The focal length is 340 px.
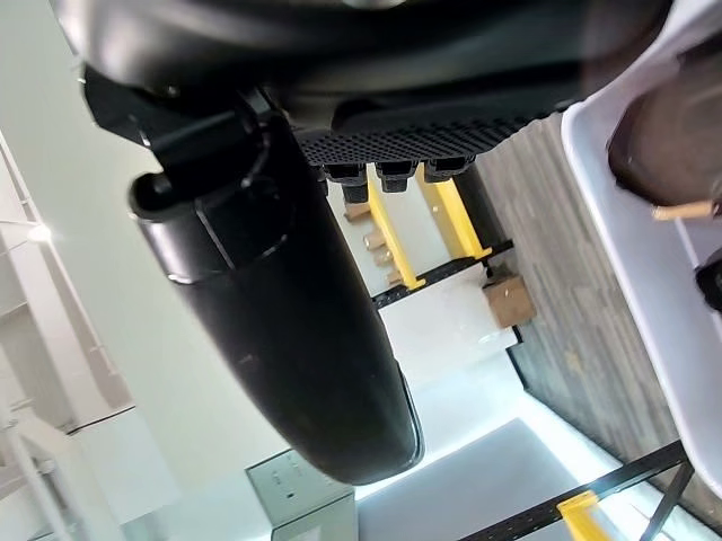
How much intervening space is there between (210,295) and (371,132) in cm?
4.9

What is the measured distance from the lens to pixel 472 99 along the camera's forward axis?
0.203 ft

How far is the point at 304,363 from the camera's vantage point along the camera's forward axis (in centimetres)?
7.2

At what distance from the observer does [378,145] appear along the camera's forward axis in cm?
8.9

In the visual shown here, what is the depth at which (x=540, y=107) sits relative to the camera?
2.54 inches

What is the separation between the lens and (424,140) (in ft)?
0.281

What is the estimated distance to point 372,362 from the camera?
0.257 ft

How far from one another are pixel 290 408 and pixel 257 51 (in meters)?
0.069

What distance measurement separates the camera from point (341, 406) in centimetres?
7.9

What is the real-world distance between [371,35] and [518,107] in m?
0.032

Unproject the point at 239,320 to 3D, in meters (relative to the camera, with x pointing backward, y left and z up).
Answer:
(-0.066, 0.024, -0.008)

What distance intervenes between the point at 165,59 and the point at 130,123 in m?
0.012

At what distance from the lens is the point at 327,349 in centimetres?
7.2

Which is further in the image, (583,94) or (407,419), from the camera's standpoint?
(407,419)

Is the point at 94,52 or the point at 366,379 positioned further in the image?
the point at 366,379

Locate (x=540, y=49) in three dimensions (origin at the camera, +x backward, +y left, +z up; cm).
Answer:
(-5.2, -2.7, 3.5)

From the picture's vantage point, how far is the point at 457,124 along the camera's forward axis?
77 millimetres

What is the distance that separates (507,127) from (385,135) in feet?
0.090

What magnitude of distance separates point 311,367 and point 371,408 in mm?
19

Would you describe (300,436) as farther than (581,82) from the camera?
Yes

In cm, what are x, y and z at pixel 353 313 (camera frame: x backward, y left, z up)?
(-7.4, 0.1, -0.7)
